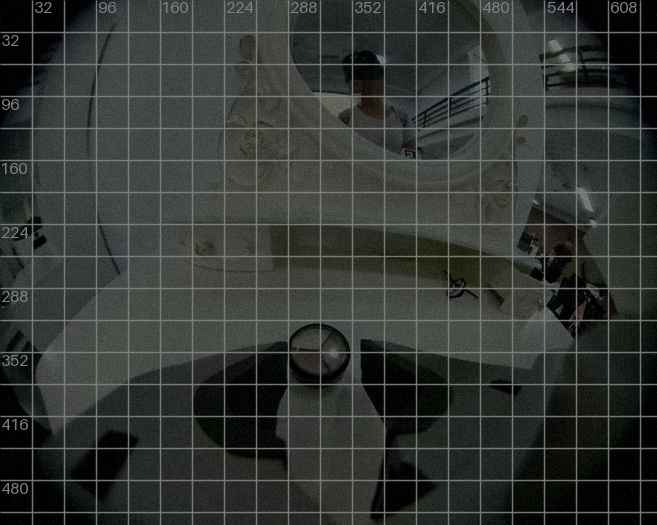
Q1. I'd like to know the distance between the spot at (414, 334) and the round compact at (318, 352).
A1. 10.8 centimeters

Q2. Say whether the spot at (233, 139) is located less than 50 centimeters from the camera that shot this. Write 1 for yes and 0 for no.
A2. 1

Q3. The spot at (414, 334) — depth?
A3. 14.7 centimeters

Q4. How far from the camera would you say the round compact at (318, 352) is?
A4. 10.8 centimeters

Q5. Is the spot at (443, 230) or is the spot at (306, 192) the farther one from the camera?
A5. the spot at (306, 192)

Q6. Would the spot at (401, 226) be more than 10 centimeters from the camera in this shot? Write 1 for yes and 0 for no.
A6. 1

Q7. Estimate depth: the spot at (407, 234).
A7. 17.6 centimeters

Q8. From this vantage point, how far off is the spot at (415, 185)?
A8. 23.3 centimeters

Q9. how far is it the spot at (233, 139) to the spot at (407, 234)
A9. 31.5 centimeters

